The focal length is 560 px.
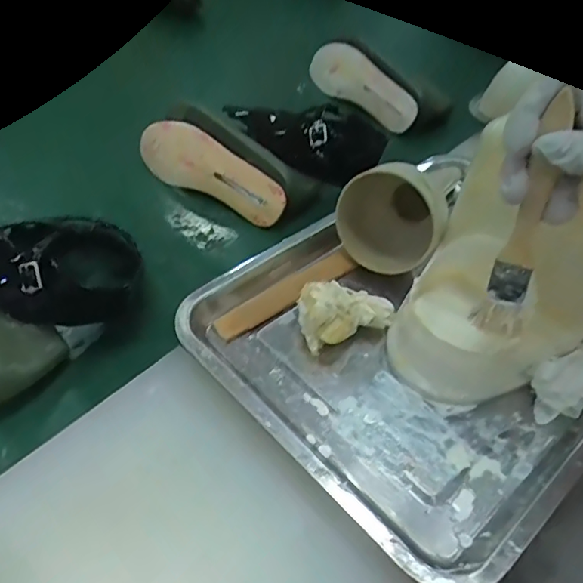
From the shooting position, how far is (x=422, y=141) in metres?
0.836

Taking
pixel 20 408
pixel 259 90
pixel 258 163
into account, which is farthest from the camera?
pixel 259 90

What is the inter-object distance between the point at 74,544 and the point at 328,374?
20.4 centimetres

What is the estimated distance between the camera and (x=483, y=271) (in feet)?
1.371

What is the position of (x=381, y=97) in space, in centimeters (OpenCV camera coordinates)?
(12.7, -27.3, 78.6)

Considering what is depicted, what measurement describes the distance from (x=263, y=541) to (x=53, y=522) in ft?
0.409

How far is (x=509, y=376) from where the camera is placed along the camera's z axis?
1.325ft

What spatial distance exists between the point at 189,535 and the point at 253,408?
0.091 meters

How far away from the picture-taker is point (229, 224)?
0.632 m

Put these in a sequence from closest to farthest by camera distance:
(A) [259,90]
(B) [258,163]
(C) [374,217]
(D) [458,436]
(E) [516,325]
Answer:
(E) [516,325], (D) [458,436], (C) [374,217], (B) [258,163], (A) [259,90]

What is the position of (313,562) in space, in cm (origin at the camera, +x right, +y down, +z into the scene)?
(1.3, 15.7, 32.5)

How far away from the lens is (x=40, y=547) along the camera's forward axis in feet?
1.064

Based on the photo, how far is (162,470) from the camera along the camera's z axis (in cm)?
35.4

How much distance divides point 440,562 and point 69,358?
34.3 cm

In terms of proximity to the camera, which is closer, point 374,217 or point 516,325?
point 516,325

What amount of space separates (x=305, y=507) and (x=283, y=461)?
3.2cm

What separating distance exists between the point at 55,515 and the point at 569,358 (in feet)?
1.167

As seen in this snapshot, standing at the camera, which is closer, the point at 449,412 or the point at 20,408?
the point at 449,412

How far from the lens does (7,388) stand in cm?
43.0

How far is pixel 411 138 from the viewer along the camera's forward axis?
2.914 ft

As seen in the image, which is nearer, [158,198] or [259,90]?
[158,198]

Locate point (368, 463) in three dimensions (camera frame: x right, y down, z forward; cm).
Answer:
(5.2, 11.7, 37.9)

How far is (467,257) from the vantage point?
0.419m
